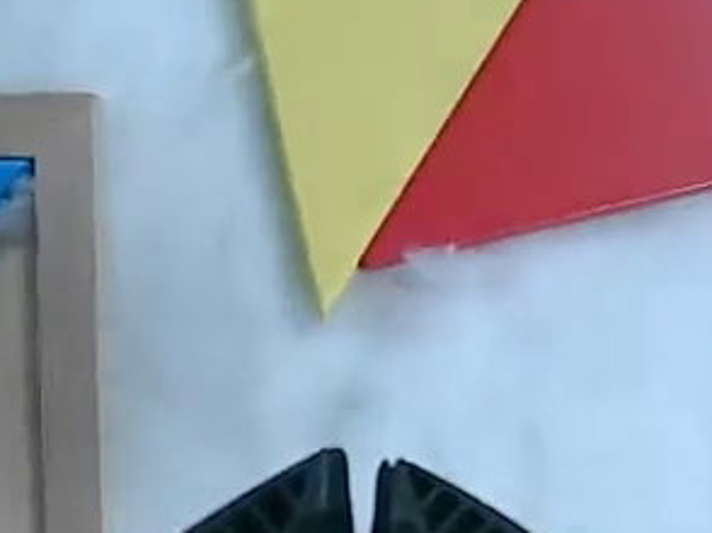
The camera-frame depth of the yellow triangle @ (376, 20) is 18.1 cm.
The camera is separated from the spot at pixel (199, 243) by 18.7 cm.
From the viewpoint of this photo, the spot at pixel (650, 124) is 18.2 cm away.
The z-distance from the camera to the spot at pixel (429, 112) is 18.0 cm.
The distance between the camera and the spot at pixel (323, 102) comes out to 18.2 cm.
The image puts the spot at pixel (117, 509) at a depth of 18.6 cm.
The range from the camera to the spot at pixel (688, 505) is 18.2 cm.
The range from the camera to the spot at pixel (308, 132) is 18.2 cm.
